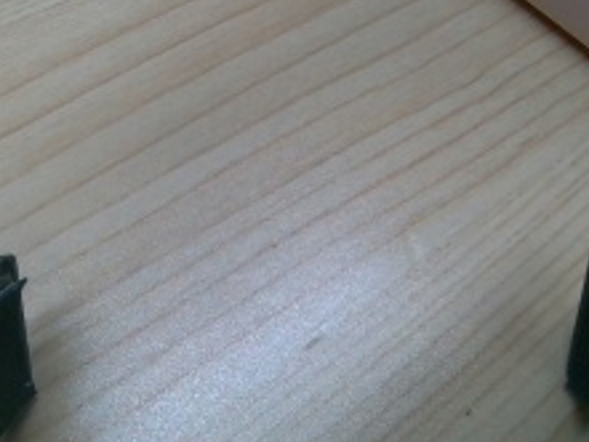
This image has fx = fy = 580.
Can you tell if the surface at (94,206) is more than 17 cm away from the camera?
=> no
I want to know how far the surface at (3,219) is from the surface at (449,107). Tell me briefly.
=> Straight line: 9.6 cm.
Is the surface at (91,22) at a shallower depth than the surface at (507,400)?
=> no
